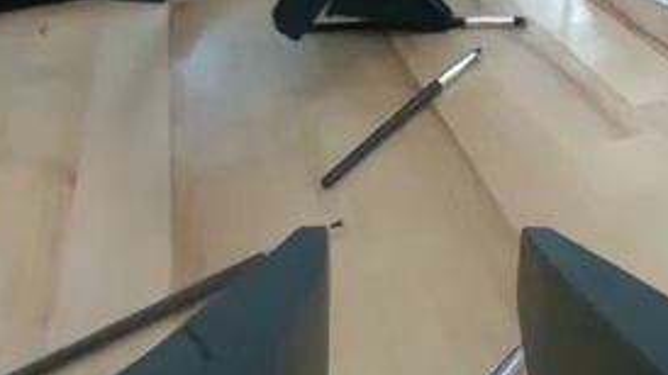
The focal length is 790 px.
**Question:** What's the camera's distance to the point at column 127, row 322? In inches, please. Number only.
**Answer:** 12

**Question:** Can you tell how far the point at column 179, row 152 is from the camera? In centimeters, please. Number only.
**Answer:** 40

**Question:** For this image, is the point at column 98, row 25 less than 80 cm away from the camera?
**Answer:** Yes

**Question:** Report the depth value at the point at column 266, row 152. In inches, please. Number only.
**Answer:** 16

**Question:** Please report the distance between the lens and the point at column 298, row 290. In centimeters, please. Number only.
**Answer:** 8

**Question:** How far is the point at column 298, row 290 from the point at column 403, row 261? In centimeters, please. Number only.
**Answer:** 23

